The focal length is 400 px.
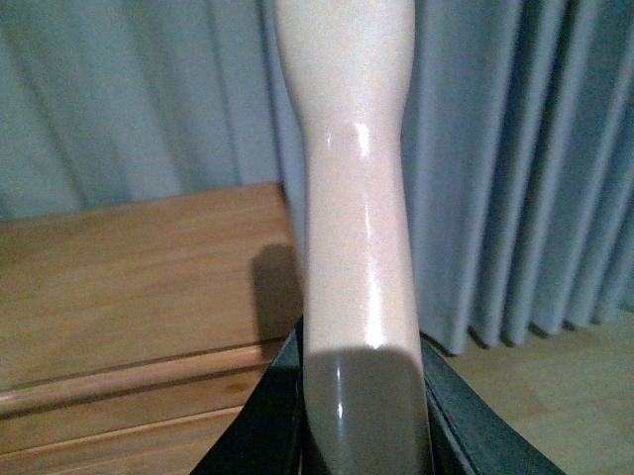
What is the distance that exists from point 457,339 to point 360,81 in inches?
39.33

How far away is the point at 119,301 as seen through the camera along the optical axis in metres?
0.47

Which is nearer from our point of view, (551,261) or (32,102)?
(32,102)

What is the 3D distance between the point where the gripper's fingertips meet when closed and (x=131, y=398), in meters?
0.36

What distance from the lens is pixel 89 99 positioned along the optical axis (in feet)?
2.01

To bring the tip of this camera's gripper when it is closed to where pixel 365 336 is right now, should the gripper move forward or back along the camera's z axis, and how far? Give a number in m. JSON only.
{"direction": "back", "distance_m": 0.028}

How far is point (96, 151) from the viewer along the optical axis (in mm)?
655

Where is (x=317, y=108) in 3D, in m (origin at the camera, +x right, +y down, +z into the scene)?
(0.000, -0.032, 0.093)

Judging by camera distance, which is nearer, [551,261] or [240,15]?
[240,15]

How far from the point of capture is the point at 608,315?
0.99 meters

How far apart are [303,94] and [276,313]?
14.11 inches

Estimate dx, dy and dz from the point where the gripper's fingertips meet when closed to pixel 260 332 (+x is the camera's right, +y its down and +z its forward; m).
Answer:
(-0.068, 0.072, 0.311)

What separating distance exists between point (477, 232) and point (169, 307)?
0.64m

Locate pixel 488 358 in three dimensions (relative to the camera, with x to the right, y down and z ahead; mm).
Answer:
(434, 295, 992)

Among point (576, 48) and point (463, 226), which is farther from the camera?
point (463, 226)

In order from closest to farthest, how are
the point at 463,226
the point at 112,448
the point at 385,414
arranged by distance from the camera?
the point at 385,414, the point at 112,448, the point at 463,226

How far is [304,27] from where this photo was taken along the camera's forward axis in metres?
0.10

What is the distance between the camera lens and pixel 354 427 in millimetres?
68

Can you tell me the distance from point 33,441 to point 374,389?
45.0cm

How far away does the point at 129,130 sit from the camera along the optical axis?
65.1cm

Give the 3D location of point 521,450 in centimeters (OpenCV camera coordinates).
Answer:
(3.2, 3.2, 6.1)

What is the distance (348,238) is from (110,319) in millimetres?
446

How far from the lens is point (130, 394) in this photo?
37.9cm

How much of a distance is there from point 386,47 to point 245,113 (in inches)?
23.79

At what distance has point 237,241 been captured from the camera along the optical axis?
22.41 inches

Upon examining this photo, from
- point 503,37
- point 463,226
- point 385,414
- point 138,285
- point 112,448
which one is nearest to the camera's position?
point 385,414

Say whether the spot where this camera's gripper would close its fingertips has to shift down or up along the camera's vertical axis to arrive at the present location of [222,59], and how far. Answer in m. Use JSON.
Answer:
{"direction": "up", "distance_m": 0.307}
